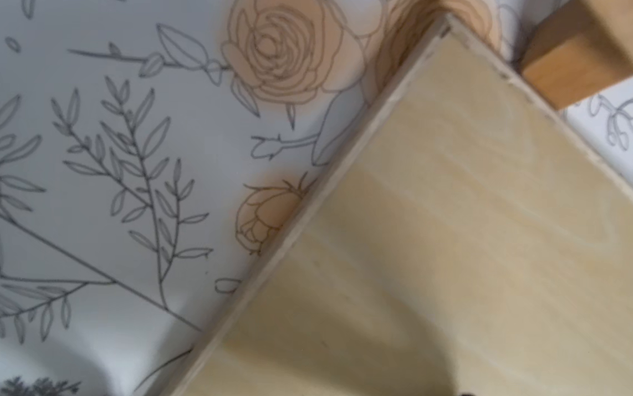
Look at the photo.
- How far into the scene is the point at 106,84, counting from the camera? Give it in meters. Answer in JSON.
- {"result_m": 0.078}
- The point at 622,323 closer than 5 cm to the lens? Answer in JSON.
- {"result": false}
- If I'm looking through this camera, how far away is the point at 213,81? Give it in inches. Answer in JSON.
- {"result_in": 3.3}
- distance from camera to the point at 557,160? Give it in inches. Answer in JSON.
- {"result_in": 4.3}
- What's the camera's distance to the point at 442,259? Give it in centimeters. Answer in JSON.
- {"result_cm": 10.3}
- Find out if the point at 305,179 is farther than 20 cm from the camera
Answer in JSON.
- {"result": false}
